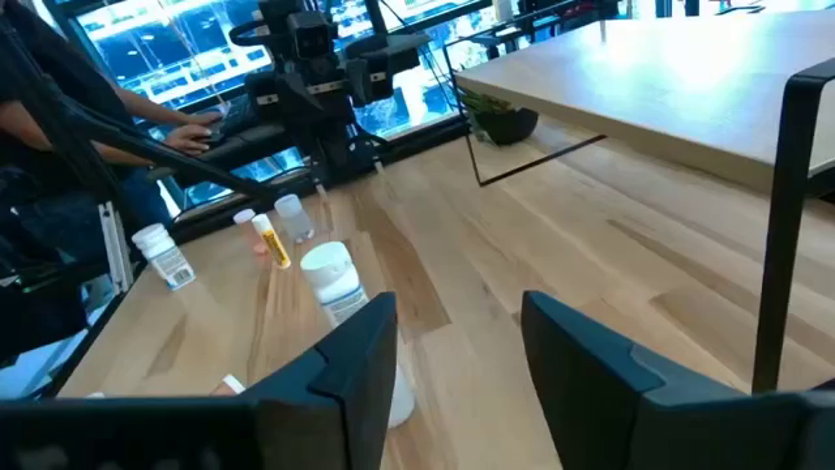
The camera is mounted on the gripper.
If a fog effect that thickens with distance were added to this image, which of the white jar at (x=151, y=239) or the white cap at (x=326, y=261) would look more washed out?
the white jar
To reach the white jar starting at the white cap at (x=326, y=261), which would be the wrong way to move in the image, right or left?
right
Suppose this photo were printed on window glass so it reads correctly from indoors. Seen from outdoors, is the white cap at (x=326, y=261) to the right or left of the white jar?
left
